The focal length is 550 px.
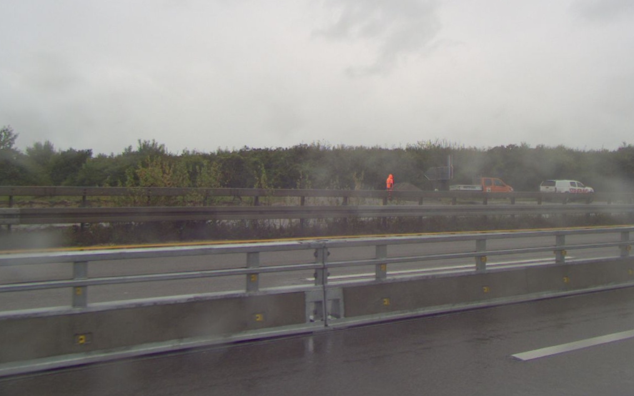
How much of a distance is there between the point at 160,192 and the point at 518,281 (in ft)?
27.5

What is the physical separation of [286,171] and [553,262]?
5211cm

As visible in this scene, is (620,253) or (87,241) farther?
(87,241)

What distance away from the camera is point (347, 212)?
1529 cm

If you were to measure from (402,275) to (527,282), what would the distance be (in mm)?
2428

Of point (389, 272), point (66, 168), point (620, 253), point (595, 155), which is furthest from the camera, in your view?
point (66, 168)

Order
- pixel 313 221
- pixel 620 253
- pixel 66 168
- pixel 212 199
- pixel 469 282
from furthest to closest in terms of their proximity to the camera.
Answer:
pixel 66 168 > pixel 313 221 > pixel 212 199 > pixel 620 253 > pixel 469 282

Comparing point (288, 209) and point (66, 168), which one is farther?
point (66, 168)

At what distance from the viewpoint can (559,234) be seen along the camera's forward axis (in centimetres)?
738

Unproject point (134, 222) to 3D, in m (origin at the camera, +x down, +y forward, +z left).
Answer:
(0.54, 12.28, 4.09)

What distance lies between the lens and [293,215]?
48.6 ft

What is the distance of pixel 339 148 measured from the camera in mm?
61813

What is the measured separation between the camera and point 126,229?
12119 mm

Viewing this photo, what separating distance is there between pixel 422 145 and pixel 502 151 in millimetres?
8731

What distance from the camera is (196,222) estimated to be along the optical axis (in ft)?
42.9

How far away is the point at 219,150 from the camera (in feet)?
203

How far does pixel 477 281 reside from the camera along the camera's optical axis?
6.57 meters

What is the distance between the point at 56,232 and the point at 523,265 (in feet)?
30.3

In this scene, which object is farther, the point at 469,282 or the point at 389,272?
the point at 469,282

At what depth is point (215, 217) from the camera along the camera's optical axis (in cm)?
1367

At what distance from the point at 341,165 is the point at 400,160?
6.26 metres

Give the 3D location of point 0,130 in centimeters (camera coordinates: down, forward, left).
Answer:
(-571, 4774, 2781)

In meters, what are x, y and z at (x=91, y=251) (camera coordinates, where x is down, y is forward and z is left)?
(0.89, 9.60, 3.94)
